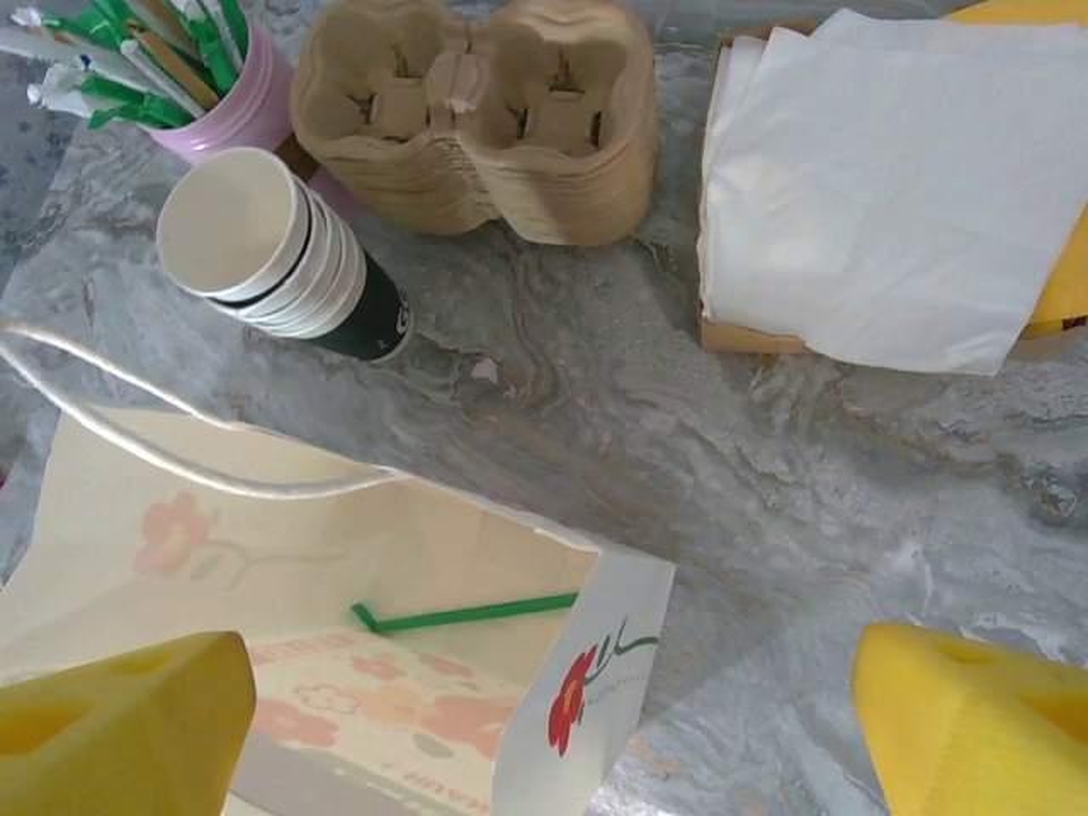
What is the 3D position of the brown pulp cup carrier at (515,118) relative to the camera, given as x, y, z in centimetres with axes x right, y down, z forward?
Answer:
(-1.8, -17.7, 40.3)
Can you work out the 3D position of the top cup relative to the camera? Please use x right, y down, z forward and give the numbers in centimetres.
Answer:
(-17.7, -10.1, 37.2)
